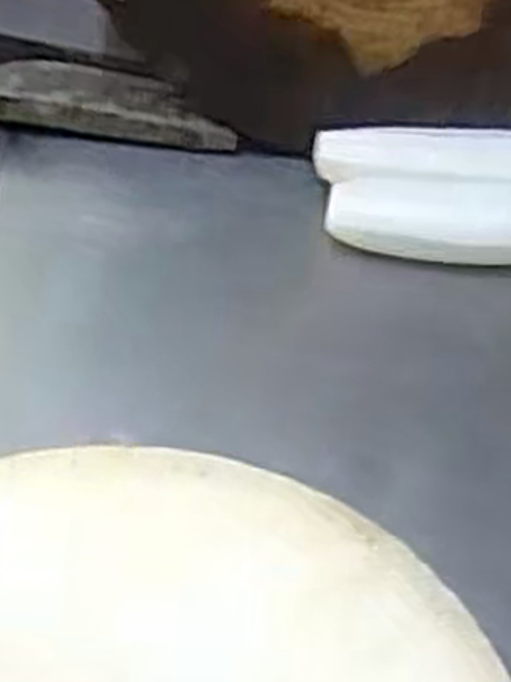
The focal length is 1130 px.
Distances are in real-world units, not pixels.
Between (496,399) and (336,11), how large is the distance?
304 mm

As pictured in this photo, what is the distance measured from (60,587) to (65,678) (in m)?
0.048

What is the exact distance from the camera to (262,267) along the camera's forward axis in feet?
2.619

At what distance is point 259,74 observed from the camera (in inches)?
34.03

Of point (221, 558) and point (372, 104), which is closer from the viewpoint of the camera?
point (221, 558)

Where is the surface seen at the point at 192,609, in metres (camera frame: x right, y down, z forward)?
(-0.032, 0.133, 0.556)

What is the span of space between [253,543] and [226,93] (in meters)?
0.414

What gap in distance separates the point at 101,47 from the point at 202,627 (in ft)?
1.629

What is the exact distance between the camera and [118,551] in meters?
0.577

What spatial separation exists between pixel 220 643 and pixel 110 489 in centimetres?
10.6

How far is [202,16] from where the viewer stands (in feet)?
2.779

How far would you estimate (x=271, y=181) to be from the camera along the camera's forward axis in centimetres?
86.6

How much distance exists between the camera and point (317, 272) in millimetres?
797

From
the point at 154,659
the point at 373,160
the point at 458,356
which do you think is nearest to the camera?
the point at 154,659

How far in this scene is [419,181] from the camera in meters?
0.805

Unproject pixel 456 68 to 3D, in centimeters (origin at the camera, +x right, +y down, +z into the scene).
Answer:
(14.8, -19.8, 84.5)

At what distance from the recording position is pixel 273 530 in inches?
22.97

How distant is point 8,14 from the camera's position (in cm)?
92.2

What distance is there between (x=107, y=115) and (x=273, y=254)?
18.2cm

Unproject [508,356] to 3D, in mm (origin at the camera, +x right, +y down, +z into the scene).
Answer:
(168, 10, 741)

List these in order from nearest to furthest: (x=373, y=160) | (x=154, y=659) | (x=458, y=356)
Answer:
(x=154, y=659) → (x=458, y=356) → (x=373, y=160)

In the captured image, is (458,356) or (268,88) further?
(268,88)
